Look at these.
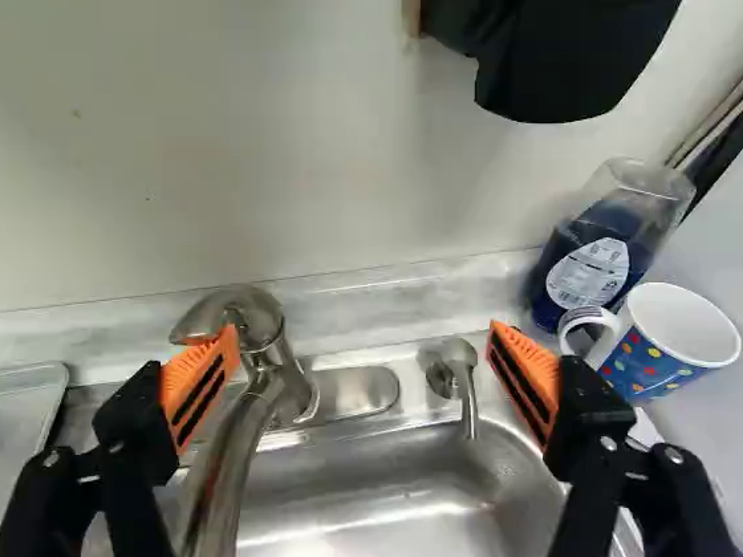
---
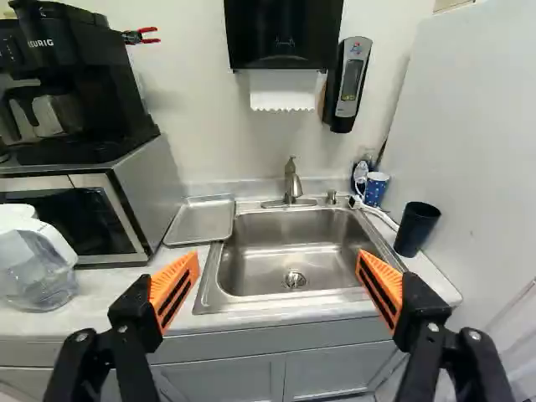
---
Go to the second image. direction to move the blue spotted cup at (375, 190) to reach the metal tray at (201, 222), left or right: left
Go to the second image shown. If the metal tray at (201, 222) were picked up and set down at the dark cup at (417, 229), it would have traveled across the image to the right.
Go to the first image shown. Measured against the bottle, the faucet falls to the left in the image.
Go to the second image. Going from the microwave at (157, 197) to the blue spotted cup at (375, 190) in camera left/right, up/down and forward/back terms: 32.3 inches to the right, 1.5 inches up and 6.5 inches forward.
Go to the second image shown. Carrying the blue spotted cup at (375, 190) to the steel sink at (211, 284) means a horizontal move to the left in the frame.
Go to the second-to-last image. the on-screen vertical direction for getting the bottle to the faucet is down
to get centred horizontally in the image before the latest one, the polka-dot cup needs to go left.
